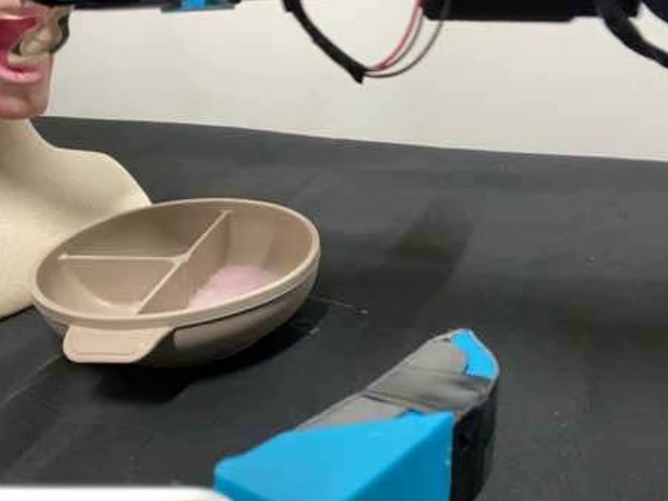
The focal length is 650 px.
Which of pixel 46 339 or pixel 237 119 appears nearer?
pixel 46 339

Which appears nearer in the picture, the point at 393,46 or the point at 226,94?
the point at 393,46

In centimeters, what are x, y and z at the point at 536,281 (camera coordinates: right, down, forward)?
(14.0, 2.2, 44.0)

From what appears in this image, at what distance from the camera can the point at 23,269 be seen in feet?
1.551

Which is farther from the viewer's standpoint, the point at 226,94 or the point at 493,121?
the point at 226,94

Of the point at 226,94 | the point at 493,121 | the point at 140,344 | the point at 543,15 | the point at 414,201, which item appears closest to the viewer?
the point at 543,15

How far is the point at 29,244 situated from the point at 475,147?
449 millimetres

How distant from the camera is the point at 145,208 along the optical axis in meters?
0.488

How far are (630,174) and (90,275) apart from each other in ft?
1.533

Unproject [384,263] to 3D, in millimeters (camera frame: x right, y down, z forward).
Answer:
(38, 10, 483)

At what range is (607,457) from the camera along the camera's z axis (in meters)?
0.298

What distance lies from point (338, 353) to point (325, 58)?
1.464ft

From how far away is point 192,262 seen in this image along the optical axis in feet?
1.454

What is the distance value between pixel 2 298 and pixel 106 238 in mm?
77

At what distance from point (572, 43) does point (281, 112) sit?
1.097 feet

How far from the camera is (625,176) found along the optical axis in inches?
23.21

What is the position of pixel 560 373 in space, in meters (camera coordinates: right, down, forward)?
(0.126, 0.069, 0.353)

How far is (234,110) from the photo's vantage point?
2.674 feet

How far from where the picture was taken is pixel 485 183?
602mm

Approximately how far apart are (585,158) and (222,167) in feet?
1.217

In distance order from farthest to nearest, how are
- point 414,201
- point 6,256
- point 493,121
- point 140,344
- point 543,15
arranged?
1. point 493,121
2. point 414,201
3. point 6,256
4. point 140,344
5. point 543,15

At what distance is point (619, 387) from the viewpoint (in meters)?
0.339

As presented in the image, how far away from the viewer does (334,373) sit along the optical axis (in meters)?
0.373
